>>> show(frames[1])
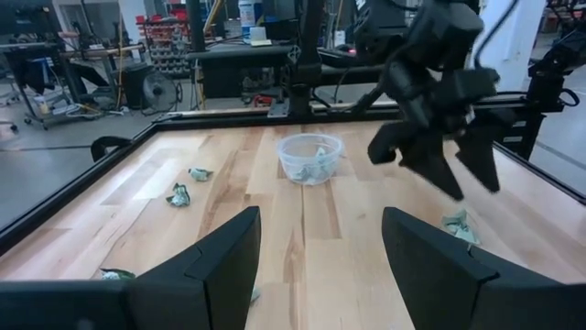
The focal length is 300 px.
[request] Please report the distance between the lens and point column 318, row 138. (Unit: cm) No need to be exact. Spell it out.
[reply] fifty-four centimetres
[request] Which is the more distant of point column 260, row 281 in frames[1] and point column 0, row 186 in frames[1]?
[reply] point column 0, row 186 in frames[1]
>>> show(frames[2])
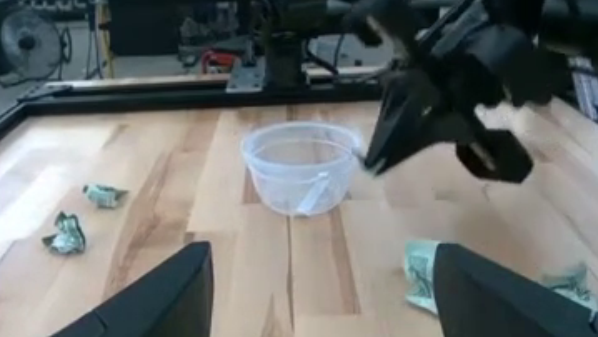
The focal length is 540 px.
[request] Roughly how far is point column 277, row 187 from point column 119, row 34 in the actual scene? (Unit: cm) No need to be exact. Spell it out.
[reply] eighty-six centimetres
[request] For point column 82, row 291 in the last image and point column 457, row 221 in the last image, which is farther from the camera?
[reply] point column 457, row 221 in the last image
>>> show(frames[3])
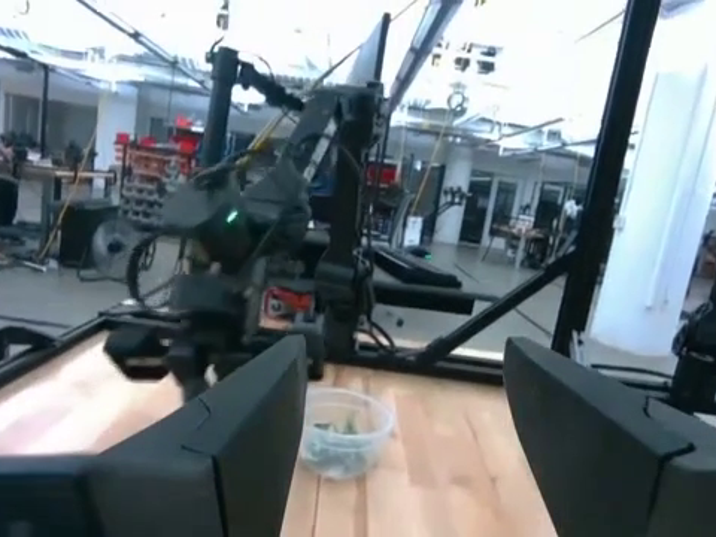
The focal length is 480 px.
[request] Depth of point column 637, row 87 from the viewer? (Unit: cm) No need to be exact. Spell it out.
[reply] sixty-one centimetres
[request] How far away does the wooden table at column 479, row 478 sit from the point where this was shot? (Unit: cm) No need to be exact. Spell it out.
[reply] fifty centimetres
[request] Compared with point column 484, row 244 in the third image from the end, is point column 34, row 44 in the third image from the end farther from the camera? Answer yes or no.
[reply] yes
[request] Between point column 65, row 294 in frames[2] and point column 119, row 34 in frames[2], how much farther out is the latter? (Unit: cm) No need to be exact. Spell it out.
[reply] seventy-nine centimetres
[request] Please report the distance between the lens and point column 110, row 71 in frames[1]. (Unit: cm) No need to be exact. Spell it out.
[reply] three hundred fifty centimetres
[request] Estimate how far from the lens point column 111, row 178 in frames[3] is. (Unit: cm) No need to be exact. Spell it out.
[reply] four hundred twenty-seven centimetres
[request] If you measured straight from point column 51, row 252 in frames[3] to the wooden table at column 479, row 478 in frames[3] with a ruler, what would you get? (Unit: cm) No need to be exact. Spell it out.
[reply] four hundred two centimetres
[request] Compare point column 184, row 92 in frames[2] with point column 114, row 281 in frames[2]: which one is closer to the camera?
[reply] point column 114, row 281 in frames[2]
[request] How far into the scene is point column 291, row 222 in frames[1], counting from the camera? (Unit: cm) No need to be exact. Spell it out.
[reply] thirty-nine centimetres
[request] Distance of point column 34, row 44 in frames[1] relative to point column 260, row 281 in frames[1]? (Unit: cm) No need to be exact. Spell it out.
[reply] four hundred thirty-five centimetres
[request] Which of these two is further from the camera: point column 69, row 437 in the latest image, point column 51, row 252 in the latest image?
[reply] point column 51, row 252 in the latest image
